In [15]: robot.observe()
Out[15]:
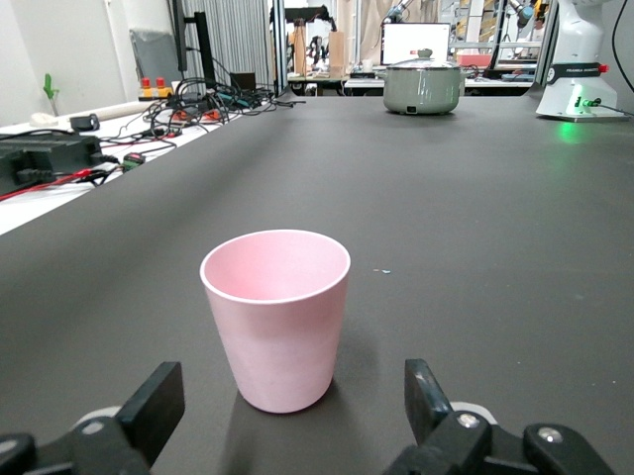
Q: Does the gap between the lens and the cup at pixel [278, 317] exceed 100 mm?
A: Yes.
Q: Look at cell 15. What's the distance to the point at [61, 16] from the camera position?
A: Close to 2360 mm.
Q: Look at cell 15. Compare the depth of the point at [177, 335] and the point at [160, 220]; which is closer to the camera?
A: The nearer one is the point at [177, 335].
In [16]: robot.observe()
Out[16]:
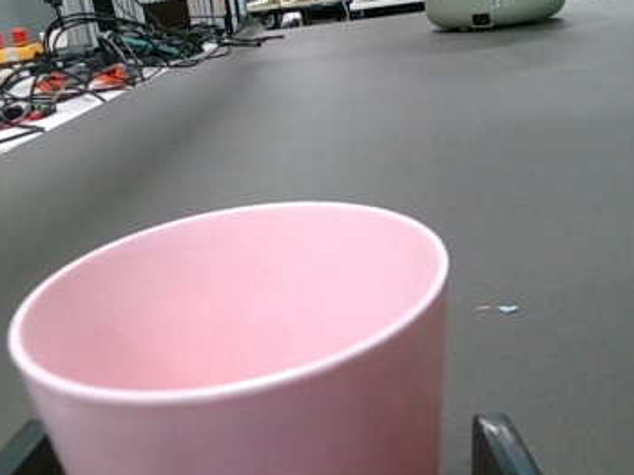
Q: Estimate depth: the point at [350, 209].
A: Somewhere near 148 mm.
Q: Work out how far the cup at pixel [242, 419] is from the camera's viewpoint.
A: That's 90 mm.
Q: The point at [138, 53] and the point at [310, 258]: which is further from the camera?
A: I'd go with the point at [138, 53].
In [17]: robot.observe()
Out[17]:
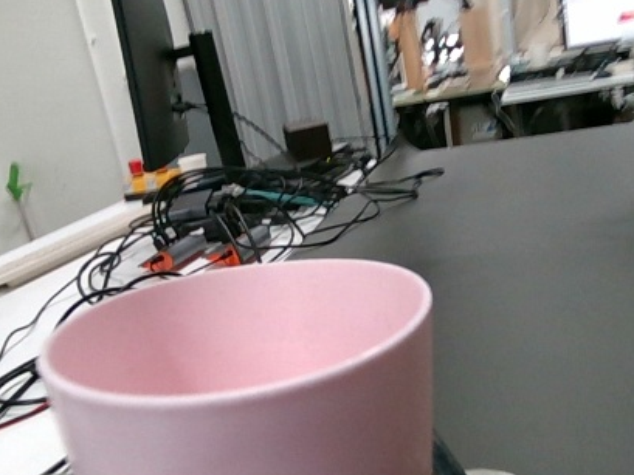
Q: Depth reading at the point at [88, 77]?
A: Maybe 2266 mm.
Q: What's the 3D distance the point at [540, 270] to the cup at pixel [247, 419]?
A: Looks like 553 mm.
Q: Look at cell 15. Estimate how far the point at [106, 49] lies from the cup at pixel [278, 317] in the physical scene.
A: About 2895 mm, straight-line.
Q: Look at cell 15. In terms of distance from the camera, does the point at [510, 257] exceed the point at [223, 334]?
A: Yes.
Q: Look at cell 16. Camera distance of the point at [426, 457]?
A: Around 114 mm.
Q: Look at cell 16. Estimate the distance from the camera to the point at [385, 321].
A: Maybe 144 mm.
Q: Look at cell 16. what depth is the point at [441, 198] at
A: About 397 mm.
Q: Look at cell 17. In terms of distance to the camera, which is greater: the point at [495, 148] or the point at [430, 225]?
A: the point at [495, 148]
